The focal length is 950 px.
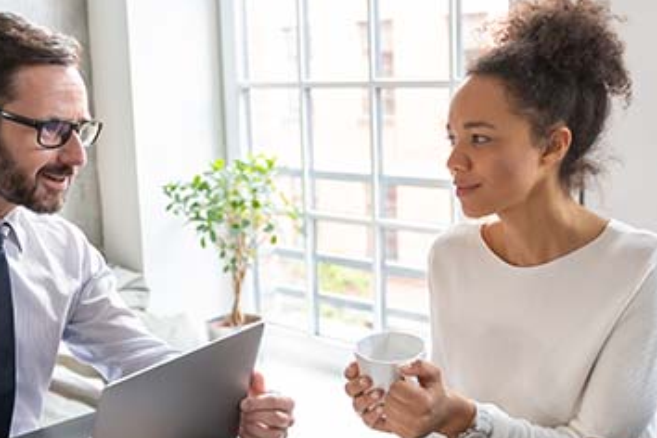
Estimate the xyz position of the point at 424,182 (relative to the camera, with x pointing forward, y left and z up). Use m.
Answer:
(2.99, -0.30, 0.11)

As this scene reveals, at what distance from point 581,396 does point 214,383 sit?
1.95ft

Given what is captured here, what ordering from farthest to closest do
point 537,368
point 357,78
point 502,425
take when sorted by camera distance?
point 357,78
point 537,368
point 502,425

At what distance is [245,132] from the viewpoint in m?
3.52

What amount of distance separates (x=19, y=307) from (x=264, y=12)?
2011 millimetres

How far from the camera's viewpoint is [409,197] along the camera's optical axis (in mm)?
3045

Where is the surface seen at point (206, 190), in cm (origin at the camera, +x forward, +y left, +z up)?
(310, 40, 9)

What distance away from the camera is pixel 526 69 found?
1.58 meters

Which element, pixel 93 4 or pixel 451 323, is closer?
pixel 451 323

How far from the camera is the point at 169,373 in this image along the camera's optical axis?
1102mm

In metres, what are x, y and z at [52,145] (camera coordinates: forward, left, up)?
(1.58, 0.46, 0.12)

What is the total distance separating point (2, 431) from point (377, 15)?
192 centimetres

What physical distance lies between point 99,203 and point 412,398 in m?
2.52

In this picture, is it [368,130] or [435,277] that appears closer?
[435,277]

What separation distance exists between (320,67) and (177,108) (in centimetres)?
55

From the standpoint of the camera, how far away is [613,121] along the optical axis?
7.48 ft

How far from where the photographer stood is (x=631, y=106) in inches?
88.1

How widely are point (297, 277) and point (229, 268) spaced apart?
1.44ft

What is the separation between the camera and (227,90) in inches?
138

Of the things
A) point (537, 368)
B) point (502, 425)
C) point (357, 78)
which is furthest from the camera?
point (357, 78)

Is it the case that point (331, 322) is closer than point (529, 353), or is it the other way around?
point (529, 353)

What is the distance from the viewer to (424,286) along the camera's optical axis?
9.94 feet

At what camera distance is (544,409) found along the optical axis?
1.49 metres
